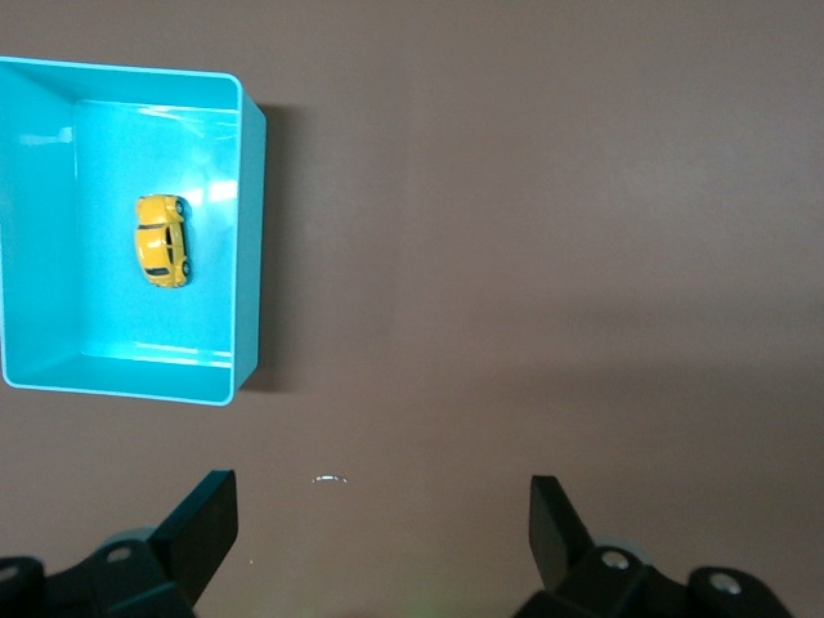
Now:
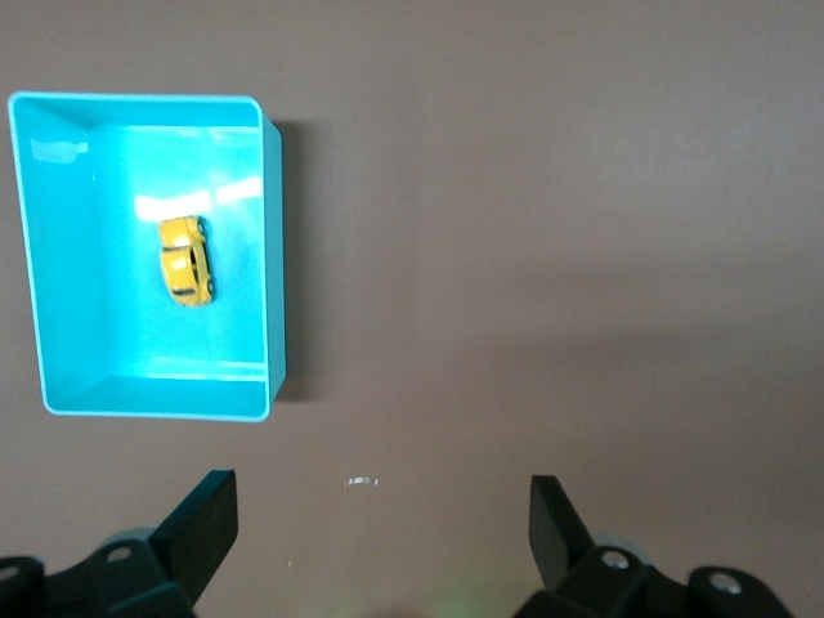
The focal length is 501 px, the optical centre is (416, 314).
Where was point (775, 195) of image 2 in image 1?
[763, 207]
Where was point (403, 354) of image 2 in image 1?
[377, 349]
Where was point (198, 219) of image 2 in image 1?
[177, 199]
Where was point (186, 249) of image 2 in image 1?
[161, 227]
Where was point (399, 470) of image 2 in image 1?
[367, 469]
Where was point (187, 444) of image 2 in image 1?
[152, 429]
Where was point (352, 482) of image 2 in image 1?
[319, 478]
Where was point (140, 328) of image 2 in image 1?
[112, 307]
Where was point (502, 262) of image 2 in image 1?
[483, 260]
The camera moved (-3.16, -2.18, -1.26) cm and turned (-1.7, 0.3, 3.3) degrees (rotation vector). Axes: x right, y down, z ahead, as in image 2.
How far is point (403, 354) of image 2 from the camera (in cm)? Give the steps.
Match in image 1: (377, 349)
Lens distortion: small
Without the rotation = (377, 349) rotated by (1.7, -0.3, -3.3) degrees = (376, 336)
Disparity in x = 376 - 403 = -27 px
Pixels from centre = 376 - 416 = -40 px
Depth = (focal length * move right - pixels from centre * move ahead) / disparity = (501 * (-3.16) - (-40) * (-1.26)) / (-27) = (-1583.16 - 50.4) / (-27) = -1633.56 / (-27) = 60.5 cm
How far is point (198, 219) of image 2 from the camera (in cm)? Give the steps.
Match in image 1: (177, 199)
Lens distortion: small
Without the rotation = (177, 199) rotated by (1.7, -0.3, -3.3) degrees = (165, 197)
Disparity in x = 165 - 198 = -33 px
Pixels from centre = 165 - 416 = -251 px
Depth = (focal length * move right - pixels from centre * move ahead) / disparity = (501 * (-3.16) - (-251) * (-1.26)) / (-33) = (-1583.16 - 316.26) / (-33) = -1899.42 / (-33) = 57.6 cm
